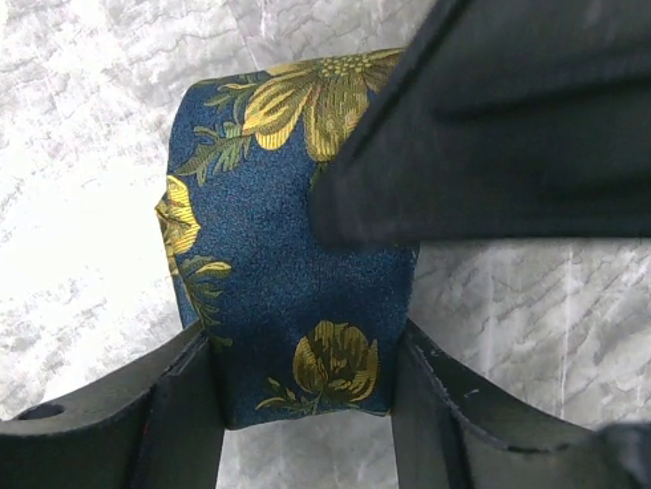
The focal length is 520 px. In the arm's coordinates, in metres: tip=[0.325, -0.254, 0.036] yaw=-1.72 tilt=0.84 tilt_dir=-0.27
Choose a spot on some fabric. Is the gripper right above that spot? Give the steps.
Fabric: at (303, 320)
Where the gripper would land: (312, 320)
Gap right in the picture ≈ -0.004 m
Gap up in the picture ≈ 0.005 m
Picture right, in the arm's axes = (cos(yaw), sin(yaw)) = (cos(-1.72), sin(-1.72)) = (-0.149, -0.989)
Picture up, in the arm's axes = (-sin(yaw), cos(yaw)) = (0.989, -0.149)
Move = gap right * picture right + gap up * picture up = -0.004 * (-0.149, -0.989) + 0.005 * (0.989, -0.149) = (0.006, 0.003) m
Goal = tip + move = (0.325, -0.254) + (0.006, 0.003) = (0.331, -0.251) m
Distance to move = sqrt(0.006^2 + 0.003^2) = 0.007 m
Lined up (within 0.02 m)? 0.007 < 0.02, so yes
